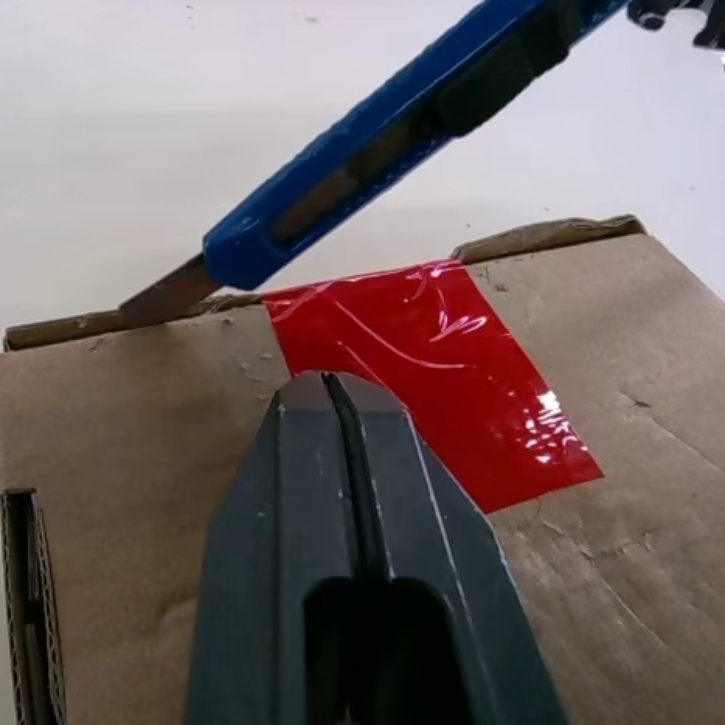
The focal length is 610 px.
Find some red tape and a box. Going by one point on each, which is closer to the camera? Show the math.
Red tape: pixel (415, 329), depth ≈ 11.3 cm
Box: pixel (646, 568), depth ≈ 8.8 cm
Compare the depths: 8.8 < 11.3
Answer: box
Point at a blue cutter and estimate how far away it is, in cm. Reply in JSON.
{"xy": [525, 27], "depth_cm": 8.8}
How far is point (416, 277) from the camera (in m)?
0.119
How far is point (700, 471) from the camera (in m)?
0.099
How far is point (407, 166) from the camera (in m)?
0.099
